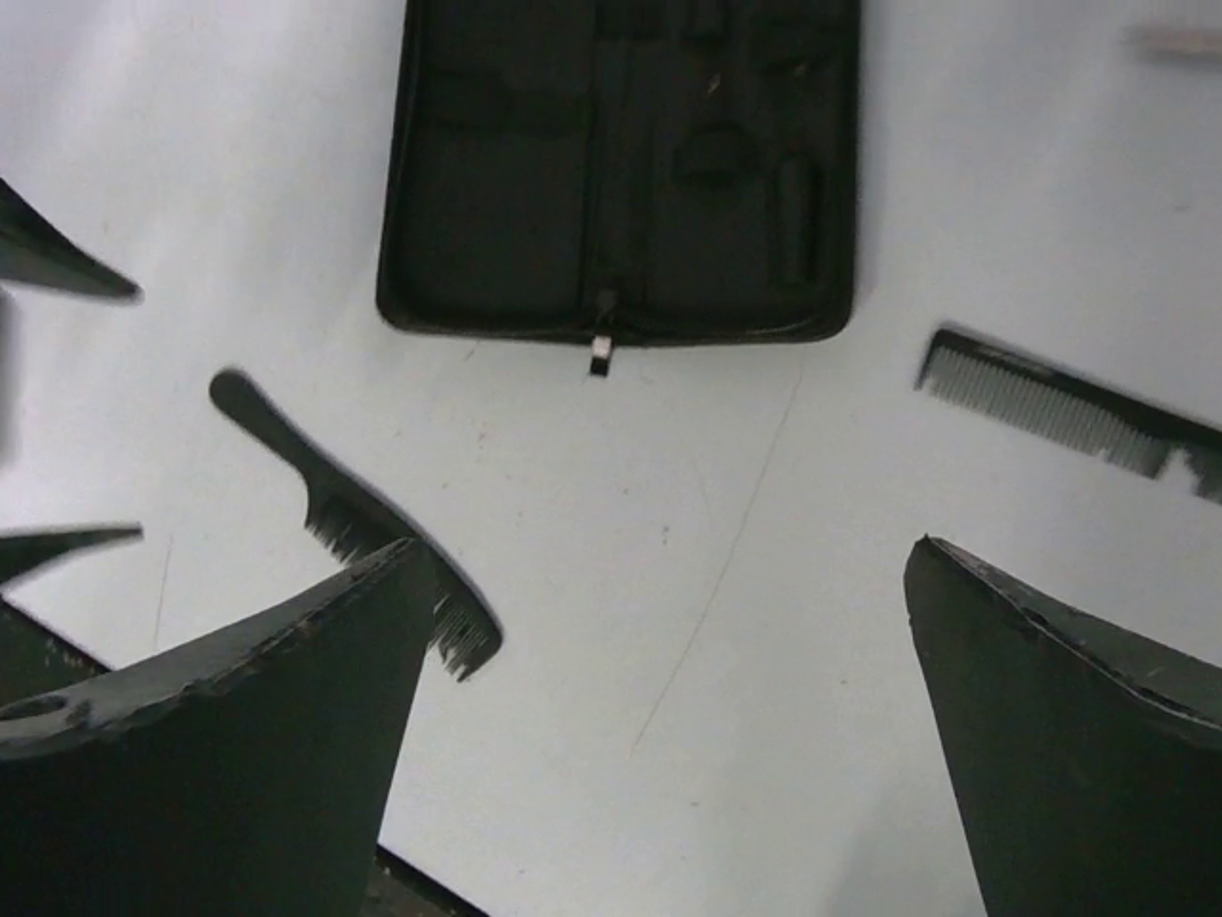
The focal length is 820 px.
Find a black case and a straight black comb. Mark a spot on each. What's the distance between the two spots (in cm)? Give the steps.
Black case: at (621, 205), depth ≈ 37.3 cm
Straight black comb: at (988, 377), depth ≈ 34.0 cm
Difference in the image plane ≈ 17.4 cm
Depth difference = 37.3 − 34.0 = 3.3 cm
Total distance = √(difference in the image plane² + depth difference²) = √(17.4² + 3.3²) = 17.7 cm
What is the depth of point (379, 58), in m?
0.421
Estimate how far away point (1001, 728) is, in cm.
10.8
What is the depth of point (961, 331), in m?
0.345
